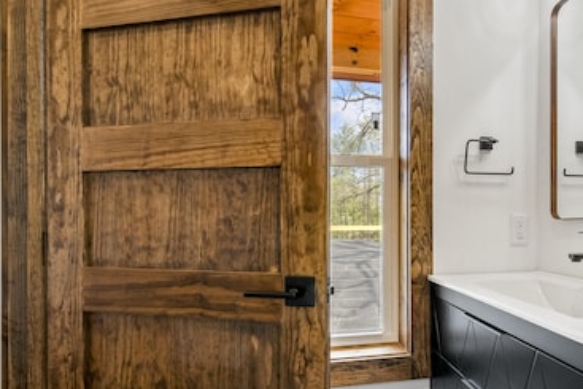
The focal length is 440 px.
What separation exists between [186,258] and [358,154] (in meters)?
0.84

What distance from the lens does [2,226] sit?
153 centimetres

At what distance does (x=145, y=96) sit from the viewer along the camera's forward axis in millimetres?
1378

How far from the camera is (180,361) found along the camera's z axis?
1285mm

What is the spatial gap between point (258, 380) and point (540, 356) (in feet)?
2.43

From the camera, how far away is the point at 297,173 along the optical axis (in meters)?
1.19

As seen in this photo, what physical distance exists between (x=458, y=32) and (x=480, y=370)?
1306 mm

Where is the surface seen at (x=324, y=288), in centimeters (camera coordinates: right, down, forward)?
(10, 25, 116)

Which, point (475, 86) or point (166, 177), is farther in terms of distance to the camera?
point (475, 86)

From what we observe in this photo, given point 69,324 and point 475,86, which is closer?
point 69,324

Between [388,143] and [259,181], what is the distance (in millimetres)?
783

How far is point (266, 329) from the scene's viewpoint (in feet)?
3.98

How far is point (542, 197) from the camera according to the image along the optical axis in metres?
1.71

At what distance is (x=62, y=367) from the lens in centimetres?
136

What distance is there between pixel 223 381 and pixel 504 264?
3.96 ft

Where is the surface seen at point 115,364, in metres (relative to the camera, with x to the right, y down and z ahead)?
(-0.50, 0.50, 1.34)

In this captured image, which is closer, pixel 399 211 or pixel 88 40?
pixel 88 40

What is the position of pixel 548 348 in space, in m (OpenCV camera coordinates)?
(0.57, 0.34, 0.88)

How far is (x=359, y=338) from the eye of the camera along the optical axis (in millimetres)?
1773

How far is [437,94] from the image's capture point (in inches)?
68.1

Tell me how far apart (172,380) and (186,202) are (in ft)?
1.67
